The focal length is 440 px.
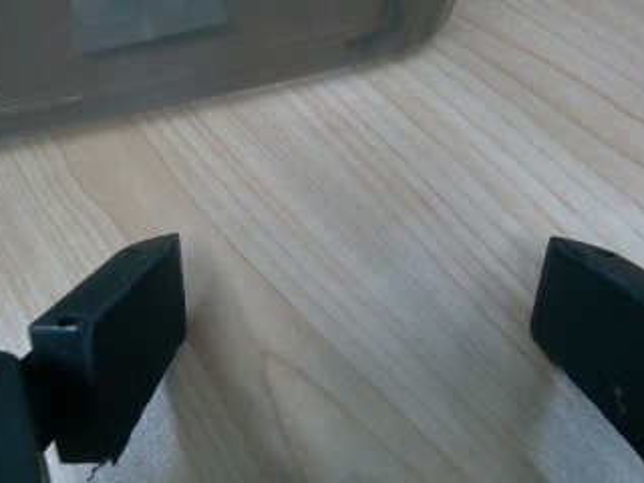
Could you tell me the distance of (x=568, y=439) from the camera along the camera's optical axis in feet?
0.297

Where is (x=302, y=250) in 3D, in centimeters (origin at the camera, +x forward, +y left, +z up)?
(11.0, 0.5, -0.2)

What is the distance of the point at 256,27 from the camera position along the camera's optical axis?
0.150 metres

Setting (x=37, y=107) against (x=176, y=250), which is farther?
(x=37, y=107)

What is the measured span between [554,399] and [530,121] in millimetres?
79

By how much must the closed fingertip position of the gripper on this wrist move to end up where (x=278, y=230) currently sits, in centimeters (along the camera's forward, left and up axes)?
(0.0, 1.8, 1.1)

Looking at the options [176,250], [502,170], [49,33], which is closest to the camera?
[176,250]

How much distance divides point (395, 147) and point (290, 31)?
6.0cm

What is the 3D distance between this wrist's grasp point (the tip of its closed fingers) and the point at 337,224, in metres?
0.013

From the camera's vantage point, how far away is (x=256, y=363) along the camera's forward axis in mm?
97

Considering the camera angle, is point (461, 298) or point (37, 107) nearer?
point (461, 298)

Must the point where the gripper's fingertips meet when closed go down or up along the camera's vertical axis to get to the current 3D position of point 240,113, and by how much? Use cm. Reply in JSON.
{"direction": "up", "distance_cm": 4.7}

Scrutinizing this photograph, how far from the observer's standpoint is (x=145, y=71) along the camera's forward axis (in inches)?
5.48

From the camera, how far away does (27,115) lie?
0.426 ft

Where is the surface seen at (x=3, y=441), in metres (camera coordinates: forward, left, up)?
(0.047, 0.035, -0.022)

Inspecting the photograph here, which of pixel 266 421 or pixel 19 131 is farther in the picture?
pixel 19 131

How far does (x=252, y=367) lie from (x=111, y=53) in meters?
0.115

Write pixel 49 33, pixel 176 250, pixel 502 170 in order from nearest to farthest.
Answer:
pixel 176 250 → pixel 502 170 → pixel 49 33

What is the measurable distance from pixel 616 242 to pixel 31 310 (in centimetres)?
14.6

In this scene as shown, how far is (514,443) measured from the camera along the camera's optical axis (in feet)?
0.295

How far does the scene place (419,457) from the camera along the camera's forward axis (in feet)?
0.291

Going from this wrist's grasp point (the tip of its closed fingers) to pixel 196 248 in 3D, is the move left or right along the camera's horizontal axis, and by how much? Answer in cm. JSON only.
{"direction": "left", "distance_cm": 3.9}

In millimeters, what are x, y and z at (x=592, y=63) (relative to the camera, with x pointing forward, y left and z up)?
(142, -88, 58)

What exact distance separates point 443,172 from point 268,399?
0.247 feet

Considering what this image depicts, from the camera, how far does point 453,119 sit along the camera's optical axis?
0.131 m

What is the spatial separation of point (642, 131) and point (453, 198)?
63mm

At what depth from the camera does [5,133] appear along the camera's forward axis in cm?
12.7
